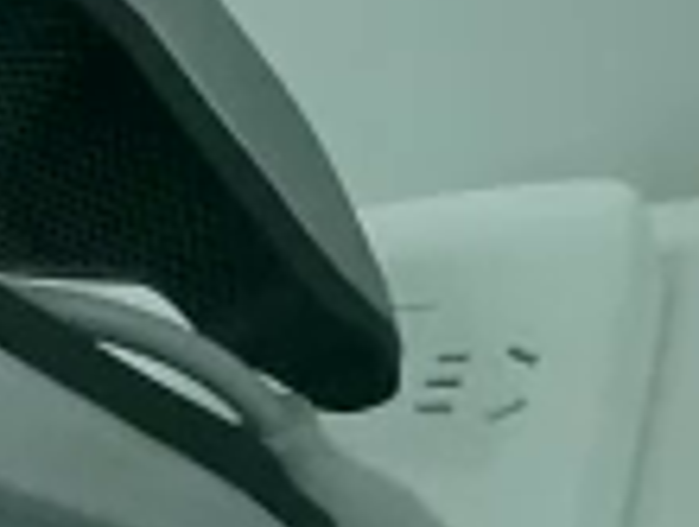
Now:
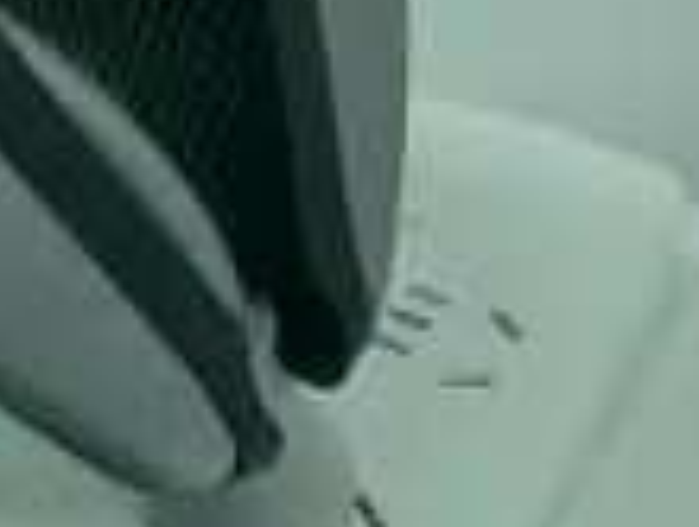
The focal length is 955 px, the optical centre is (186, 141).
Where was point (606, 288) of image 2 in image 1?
[589, 297]
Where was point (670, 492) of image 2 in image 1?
out of view
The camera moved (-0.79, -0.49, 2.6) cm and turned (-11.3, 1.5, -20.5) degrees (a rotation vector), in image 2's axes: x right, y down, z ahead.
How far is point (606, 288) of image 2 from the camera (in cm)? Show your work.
Same point in image 1: (589, 297)
Lens distortion: too large to triangulate
Depth: about 14.9 cm
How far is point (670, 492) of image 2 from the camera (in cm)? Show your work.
Same point in image 1: out of view, so can't triangulate
Depth: about 14.2 cm
